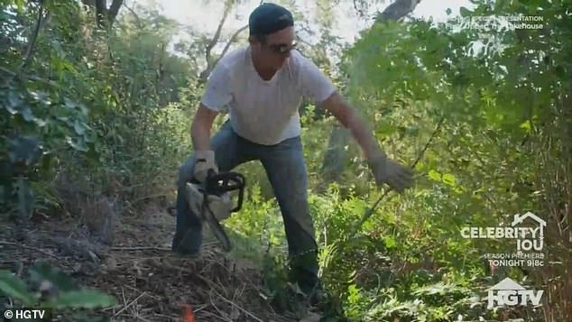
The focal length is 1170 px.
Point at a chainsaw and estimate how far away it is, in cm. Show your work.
Pixel: (216, 200)
Endpoints: (216, 173), (225, 251)
Apparent size = √((225 - 216)² + (251 - 173)²) = 79 px
Real size ≈ 32.1 cm
Distance = focal length · real size / apparent size = 1170 · 32.1 / 79 = 475.4 cm
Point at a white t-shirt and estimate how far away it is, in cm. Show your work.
Pixel: (264, 96)
Endpoints: (202, 96), (333, 92)
Apparent size = √((333 - 202)² + (96 - 92)²) = 131 px
Real size ≈ 55.6 cm
Distance = focal length · real size / apparent size = 1170 · 55.6 / 131 = 496.6 cm
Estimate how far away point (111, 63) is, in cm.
598.0
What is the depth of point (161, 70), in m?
6.115
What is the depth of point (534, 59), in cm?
441.5
